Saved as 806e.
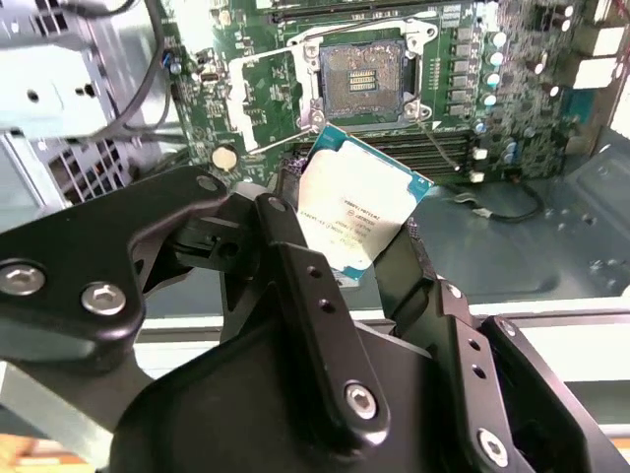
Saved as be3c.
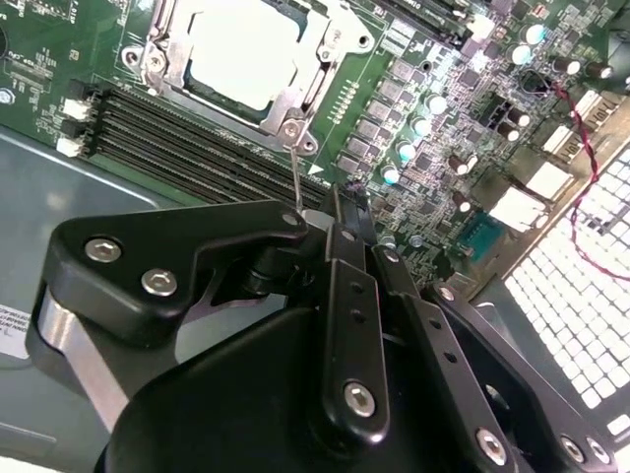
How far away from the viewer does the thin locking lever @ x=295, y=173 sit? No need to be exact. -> About 0.20 metres from the camera.
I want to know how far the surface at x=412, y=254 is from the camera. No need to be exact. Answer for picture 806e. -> It's roughly 0.14 metres from the lens.
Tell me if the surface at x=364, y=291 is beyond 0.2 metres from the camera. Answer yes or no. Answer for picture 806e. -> yes
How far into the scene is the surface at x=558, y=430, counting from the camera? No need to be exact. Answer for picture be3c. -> It's roughly 0.08 metres from the lens.
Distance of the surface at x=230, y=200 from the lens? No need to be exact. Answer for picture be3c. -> Roughly 0.22 metres from the viewpoint.
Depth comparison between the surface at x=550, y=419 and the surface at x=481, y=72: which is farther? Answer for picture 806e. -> The surface at x=481, y=72 sits farther back.
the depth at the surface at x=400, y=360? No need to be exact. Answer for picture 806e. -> Roughly 0.09 metres from the viewpoint.
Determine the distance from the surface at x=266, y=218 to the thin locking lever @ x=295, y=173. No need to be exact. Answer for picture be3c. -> It comes to 0.10 metres.
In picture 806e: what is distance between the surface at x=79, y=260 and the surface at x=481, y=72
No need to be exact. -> The distance is about 0.29 metres.
